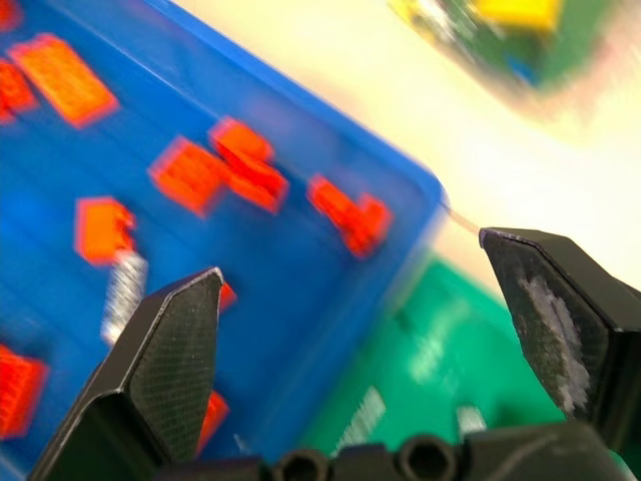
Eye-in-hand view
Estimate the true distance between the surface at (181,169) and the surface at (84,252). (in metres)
0.069
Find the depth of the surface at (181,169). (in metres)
0.229
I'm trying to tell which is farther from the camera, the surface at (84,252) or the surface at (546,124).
surface at (546,124)
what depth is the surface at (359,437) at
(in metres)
0.201
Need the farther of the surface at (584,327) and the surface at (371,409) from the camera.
surface at (371,409)
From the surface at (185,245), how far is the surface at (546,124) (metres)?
0.285
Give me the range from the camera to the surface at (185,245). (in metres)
0.225
